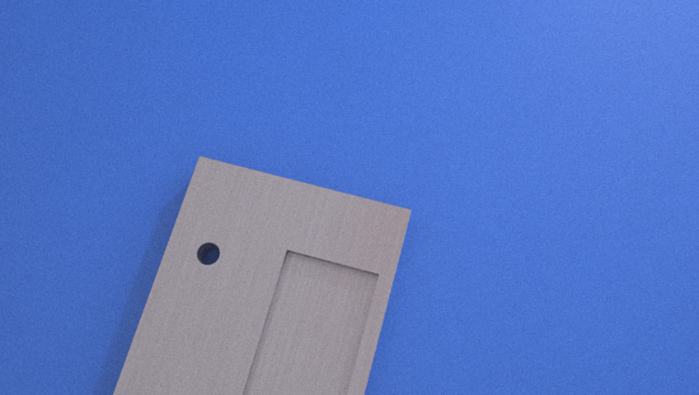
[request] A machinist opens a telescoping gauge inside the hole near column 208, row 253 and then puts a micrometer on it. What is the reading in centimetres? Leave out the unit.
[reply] 1.3
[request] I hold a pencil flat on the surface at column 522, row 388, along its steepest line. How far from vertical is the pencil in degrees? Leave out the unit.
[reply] 90
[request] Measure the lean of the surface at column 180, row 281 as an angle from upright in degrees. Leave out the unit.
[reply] 90
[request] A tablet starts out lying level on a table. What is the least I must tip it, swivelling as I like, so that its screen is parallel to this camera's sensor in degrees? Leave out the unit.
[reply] 17
